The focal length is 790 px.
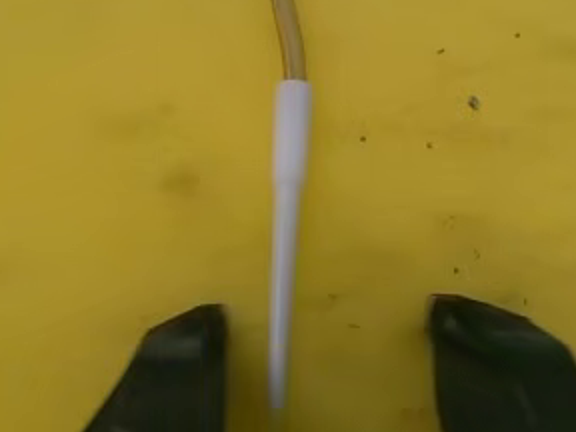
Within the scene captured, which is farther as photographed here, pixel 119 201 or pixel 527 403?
pixel 119 201

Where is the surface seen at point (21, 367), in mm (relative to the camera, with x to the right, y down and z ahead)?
(-35, 20, 100)

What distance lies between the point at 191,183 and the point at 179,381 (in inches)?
1.53

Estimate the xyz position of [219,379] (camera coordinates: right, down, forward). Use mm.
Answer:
(-8, 18, 84)

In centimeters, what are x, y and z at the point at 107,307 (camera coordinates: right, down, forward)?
(-2.5, 1.2, 10.4)

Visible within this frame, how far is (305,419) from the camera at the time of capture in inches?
3.91

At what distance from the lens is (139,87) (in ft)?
0.378

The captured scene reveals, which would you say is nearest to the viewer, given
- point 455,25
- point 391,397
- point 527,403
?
point 527,403

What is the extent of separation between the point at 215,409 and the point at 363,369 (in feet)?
0.099

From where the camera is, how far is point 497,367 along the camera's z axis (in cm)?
7.9

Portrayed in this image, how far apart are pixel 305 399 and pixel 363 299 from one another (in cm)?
1.6

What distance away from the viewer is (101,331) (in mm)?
103

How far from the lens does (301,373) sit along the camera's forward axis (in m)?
0.102

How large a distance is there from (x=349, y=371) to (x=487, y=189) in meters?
0.034

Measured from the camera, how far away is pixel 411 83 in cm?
11.9

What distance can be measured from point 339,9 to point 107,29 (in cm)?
3.6

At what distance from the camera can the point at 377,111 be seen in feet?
0.383

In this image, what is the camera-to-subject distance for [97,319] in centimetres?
10.3

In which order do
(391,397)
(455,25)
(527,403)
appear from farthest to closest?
(455,25) → (391,397) → (527,403)

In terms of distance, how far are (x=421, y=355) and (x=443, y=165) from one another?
29mm

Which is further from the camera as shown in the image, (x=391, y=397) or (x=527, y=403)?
(x=391, y=397)

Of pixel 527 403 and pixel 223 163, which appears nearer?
pixel 527 403

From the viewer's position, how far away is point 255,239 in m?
0.108
